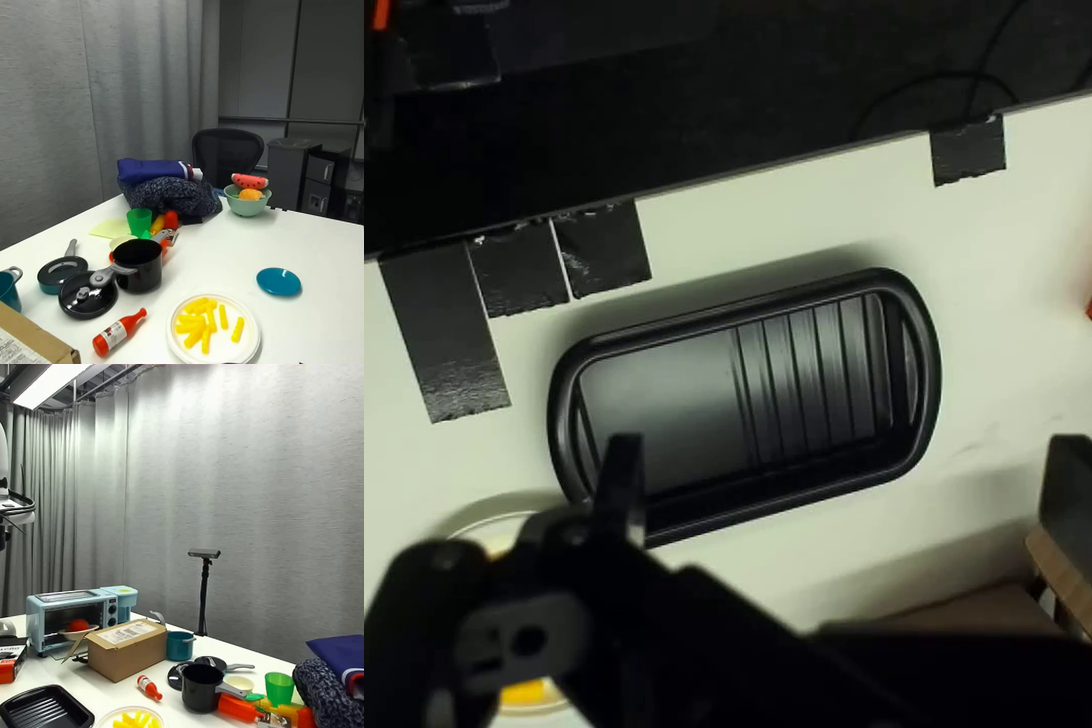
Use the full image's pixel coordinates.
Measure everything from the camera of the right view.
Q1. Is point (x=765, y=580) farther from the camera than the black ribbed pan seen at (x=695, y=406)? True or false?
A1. True

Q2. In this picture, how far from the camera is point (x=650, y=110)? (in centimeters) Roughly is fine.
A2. Roughly 104 cm

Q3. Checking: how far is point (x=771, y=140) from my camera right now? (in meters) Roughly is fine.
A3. Roughly 1.10 m

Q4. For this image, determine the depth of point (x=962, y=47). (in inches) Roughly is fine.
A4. Roughly 44 in

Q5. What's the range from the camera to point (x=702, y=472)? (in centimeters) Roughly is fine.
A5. Roughly 50 cm

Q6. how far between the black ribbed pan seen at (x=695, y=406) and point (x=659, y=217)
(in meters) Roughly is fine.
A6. Roughly 0.12 m

